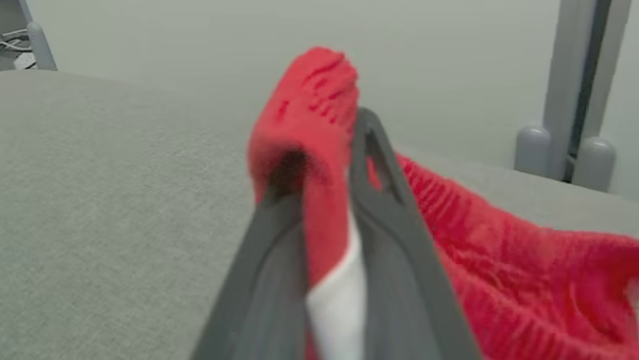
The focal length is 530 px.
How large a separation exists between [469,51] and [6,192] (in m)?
0.479

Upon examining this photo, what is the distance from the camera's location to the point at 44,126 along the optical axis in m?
0.461

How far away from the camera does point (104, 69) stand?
0.999 meters

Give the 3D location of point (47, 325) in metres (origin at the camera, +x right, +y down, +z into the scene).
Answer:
(-0.138, 0.072, 0.284)

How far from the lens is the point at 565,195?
36.6 centimetres

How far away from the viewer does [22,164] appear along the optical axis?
1.335 feet

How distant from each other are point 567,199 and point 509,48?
0.272 meters

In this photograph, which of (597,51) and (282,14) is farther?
(282,14)

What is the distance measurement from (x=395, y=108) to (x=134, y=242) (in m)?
0.448

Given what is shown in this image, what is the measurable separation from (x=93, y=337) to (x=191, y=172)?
0.138 metres

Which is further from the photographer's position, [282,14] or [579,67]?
[282,14]

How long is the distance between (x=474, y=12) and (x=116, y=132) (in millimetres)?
395

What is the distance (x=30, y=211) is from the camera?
359mm

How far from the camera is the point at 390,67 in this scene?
66.4 centimetres

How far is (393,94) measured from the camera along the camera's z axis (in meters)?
0.687

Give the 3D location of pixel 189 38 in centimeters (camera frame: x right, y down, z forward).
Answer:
(-21.2, -23.1, 83.2)

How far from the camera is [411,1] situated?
595mm

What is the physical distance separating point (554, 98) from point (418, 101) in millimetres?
169

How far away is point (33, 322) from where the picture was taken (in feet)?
0.938

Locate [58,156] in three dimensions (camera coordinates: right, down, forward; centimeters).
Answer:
(-20.2, -2.0, 41.4)
